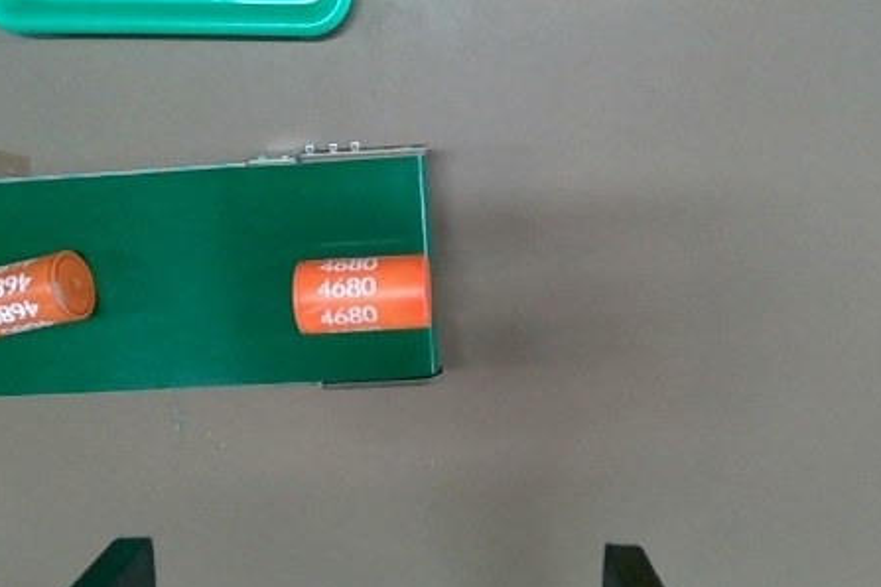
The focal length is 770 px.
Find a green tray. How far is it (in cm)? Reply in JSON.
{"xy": [192, 251], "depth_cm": 49.8}
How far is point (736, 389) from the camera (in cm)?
59.2
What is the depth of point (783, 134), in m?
0.538
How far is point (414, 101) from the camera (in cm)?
53.7
